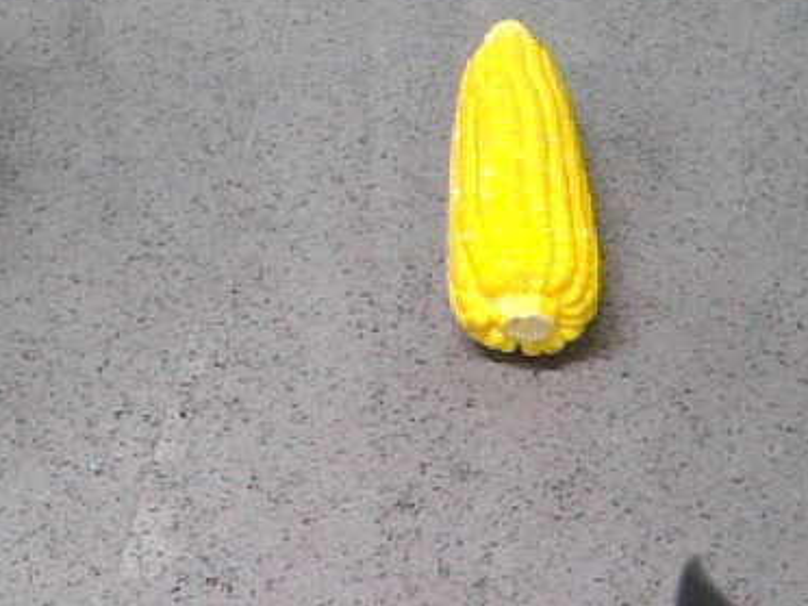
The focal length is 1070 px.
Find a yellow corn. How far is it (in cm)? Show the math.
Location: (524, 246)
Edges: (450, 186), (589, 186)
Size in pixels = 589 - 450 = 139 px
True size ≈ 4.9 cm
Distance from the camera = focal length · true size / size in pixels = 1070 · 4.9 / 139 = 37.7 cm
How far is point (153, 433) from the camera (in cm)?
36.0
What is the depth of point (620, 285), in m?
0.40
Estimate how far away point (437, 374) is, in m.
0.37
